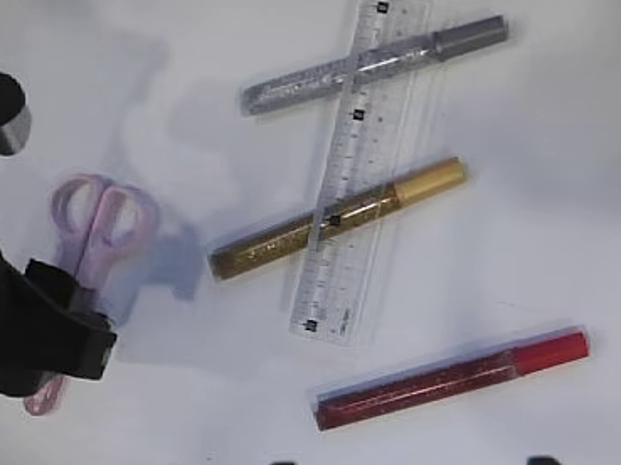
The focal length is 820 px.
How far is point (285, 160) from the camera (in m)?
0.404
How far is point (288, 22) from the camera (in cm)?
40.6
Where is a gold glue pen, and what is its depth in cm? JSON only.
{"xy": [334, 218], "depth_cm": 38.6}
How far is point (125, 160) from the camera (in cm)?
42.0
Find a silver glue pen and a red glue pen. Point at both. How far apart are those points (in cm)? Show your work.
Silver glue pen: pixel (377, 61), depth ≈ 38.5 cm
Red glue pen: pixel (451, 376), depth ≈ 37.6 cm
Gap in the image plane ≈ 15.0 cm
Depth gap = 38.5 - 37.6 = 0.9 cm
Total distance = √(gap in the image plane² + depth gap²) = √(15.0² + 0.9²) = 15.0 cm
